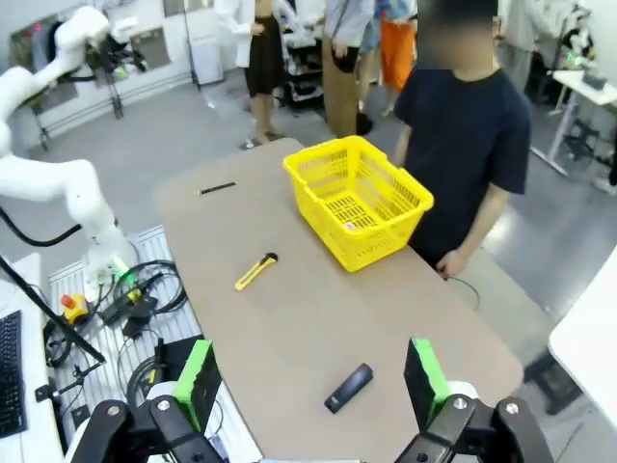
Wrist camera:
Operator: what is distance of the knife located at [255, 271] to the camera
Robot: about 90.7 centimetres
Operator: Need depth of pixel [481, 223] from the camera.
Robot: about 96.0 centimetres
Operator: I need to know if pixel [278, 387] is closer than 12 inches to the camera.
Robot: no
